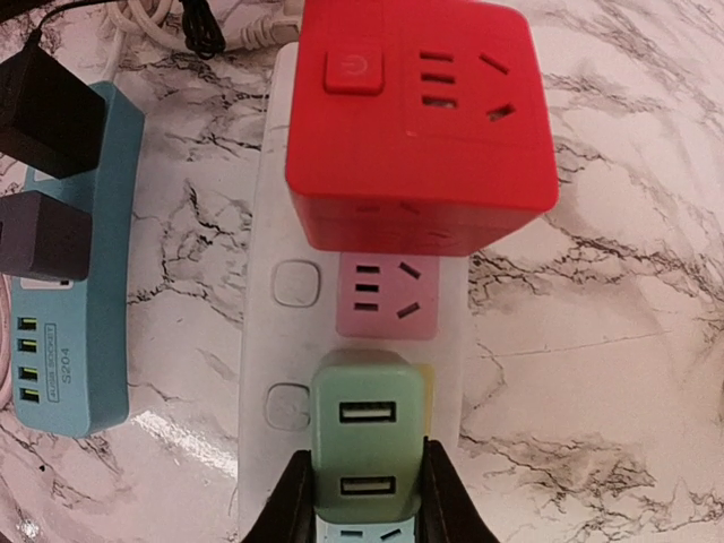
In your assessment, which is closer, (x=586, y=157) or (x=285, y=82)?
(x=285, y=82)

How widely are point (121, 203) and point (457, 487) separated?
170mm

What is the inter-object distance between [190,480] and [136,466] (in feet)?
0.094

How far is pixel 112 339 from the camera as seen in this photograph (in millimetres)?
145

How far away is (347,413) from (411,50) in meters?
0.083

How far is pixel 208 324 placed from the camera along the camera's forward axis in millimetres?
158

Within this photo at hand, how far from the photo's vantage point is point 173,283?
0.526 feet

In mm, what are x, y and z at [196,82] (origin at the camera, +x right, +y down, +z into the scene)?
(-81, -96, 175)

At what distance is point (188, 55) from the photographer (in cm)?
17.8

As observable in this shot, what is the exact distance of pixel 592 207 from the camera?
0.168m

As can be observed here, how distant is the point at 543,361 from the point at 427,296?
7.4 cm

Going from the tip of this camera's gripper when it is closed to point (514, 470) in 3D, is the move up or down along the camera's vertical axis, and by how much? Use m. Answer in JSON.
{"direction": "down", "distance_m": 0.039}

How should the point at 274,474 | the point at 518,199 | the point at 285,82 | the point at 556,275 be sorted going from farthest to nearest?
1. the point at 556,275
2. the point at 285,82
3. the point at 274,474
4. the point at 518,199

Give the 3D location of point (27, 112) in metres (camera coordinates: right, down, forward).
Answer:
(-0.110, -0.053, 0.093)

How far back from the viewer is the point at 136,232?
16.3cm

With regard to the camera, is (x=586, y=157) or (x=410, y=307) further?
(x=586, y=157)

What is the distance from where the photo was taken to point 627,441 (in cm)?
15.2

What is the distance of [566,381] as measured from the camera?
6.15 inches

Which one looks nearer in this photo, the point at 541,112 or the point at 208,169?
the point at 541,112

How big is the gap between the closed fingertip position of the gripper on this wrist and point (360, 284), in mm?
59

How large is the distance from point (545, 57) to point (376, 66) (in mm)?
167

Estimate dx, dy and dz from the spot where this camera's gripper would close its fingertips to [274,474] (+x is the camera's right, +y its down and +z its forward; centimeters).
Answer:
(-2.8, 1.9, 2.6)

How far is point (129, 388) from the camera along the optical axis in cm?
15.3

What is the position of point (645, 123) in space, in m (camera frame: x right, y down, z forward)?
(0.175, -0.086, 0.177)

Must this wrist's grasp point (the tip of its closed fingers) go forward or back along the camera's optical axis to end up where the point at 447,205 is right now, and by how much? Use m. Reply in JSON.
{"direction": "back", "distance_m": 0.018}

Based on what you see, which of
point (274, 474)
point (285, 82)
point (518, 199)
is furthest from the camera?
point (285, 82)
